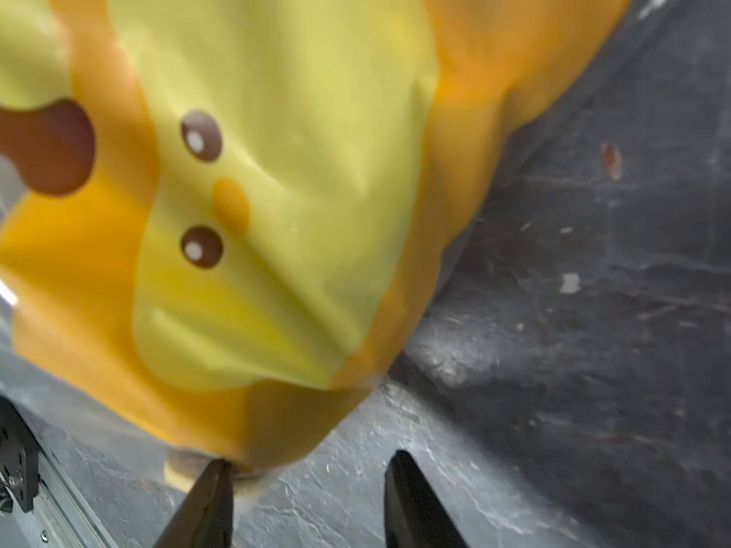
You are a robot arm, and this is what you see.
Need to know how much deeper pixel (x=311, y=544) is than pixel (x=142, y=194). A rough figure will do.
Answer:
Estimated 92mm.
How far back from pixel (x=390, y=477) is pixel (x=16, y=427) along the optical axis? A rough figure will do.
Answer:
Just about 210mm.
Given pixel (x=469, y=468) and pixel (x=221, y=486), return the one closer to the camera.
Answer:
That's pixel (x=221, y=486).
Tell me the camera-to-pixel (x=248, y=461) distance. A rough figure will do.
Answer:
Estimated at 82mm.
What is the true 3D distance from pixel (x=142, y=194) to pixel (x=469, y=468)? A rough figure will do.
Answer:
They're about 104mm apart.
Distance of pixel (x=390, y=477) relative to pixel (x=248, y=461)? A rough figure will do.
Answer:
Best guess: 32mm.
